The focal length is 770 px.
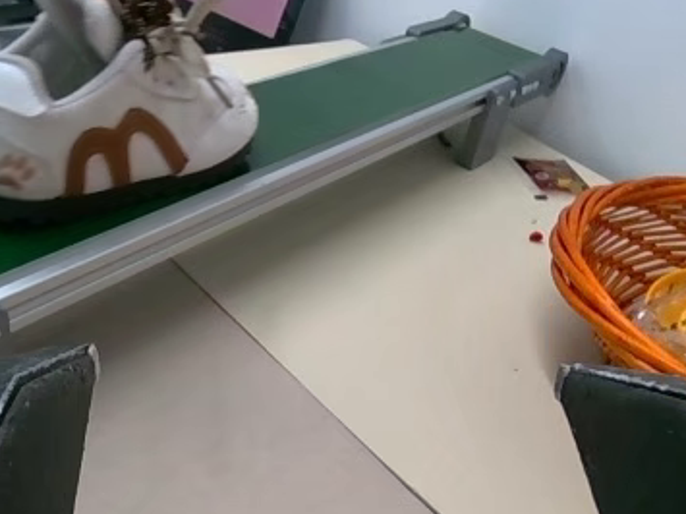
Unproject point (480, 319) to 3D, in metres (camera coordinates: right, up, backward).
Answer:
(0.077, -0.036, -0.438)

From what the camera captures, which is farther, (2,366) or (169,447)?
(169,447)

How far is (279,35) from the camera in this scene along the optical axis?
822mm

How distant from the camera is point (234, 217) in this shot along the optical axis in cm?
37.4

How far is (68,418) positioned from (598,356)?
38.5cm

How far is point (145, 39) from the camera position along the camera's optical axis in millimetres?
313

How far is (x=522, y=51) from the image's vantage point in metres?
0.66

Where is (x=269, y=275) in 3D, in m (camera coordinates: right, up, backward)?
(-0.041, -0.011, -0.431)

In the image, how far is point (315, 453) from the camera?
32.9 cm

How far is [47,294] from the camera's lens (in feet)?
0.95

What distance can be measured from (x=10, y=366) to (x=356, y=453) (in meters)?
0.27

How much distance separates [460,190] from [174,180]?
0.909 feet

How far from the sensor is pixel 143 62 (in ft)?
1.03

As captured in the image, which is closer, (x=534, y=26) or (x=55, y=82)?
(x=55, y=82)

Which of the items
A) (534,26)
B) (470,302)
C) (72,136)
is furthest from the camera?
(534,26)

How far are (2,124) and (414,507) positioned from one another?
226mm

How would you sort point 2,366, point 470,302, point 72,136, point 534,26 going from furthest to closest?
point 534,26, point 470,302, point 72,136, point 2,366

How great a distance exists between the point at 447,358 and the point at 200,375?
132 millimetres

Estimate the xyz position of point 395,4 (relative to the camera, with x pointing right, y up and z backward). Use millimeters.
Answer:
(50, 246, -785)

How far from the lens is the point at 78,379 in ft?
0.31

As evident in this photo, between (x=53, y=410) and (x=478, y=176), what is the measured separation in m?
0.55

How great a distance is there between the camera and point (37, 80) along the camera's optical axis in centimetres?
30.2

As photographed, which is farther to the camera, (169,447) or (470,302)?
(470,302)
